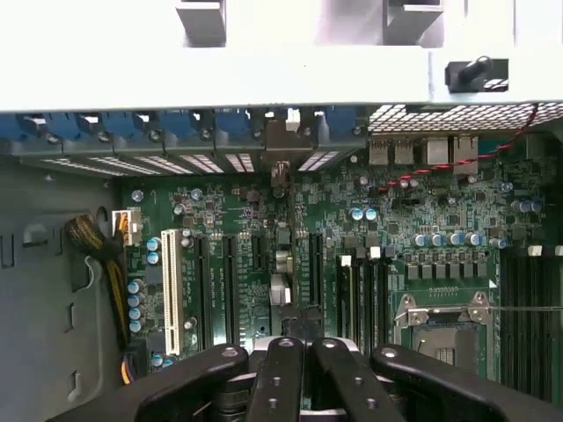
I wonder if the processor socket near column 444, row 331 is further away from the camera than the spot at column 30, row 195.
yes
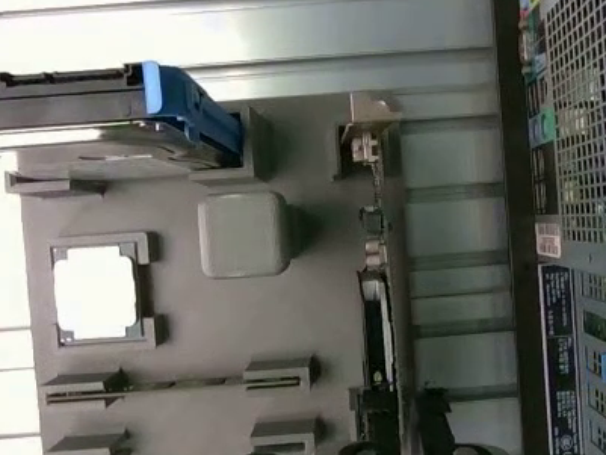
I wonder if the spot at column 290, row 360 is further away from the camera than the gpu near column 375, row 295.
yes
